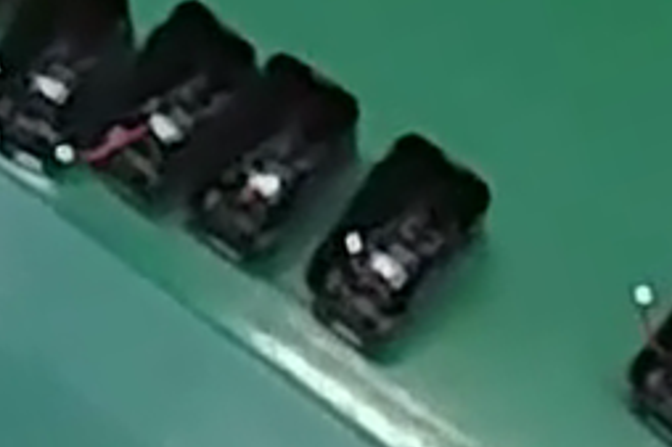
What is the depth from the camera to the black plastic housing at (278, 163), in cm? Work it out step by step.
Edges: (355, 97), (209, 245)
True size across the line of sight: about 7.7 cm
Apparent size = sqrt((355 - 209)^2 + (245 - 97)^2) = 208 px
Focal length: about 2060 px
Depth = focal length * true size / apparent size = 2060 * 7.7 / 208 = 76.3 cm
